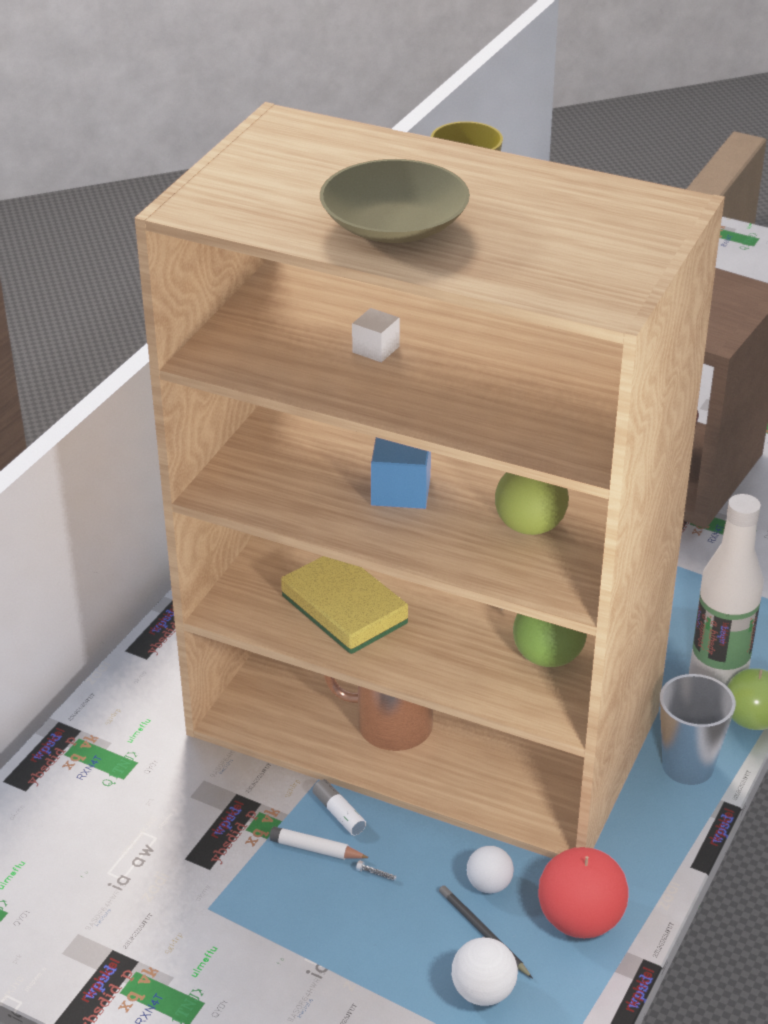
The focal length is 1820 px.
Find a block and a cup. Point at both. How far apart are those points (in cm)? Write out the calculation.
Block: at (399, 475), depth ≈ 161.6 cm
Cup: at (693, 726), depth ≈ 171.6 cm
Offset in the image plane ≈ 36.3 cm
Depth offset = 171.6 − 161.6 = 10.0 cm
Total distance = √(offset in the image plane² + depth offset²) = √(36.3² + 10.0²) = 37.7 cm
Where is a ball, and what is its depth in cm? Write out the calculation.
Location: (484, 971)
Opposite edges: (484, 938), (484, 1005)
Size in the image = 1005 − 938 = 67 px
True size ≈ 5.6 cm
Depth = focal length × true size ÷ size in the image = 1820 × 5.6 ÷ 67 = 152.1 cm
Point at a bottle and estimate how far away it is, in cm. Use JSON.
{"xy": [729, 597], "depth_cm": 178.9}
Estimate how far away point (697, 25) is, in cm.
425.8
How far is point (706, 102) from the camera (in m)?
4.28
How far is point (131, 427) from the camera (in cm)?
187.6
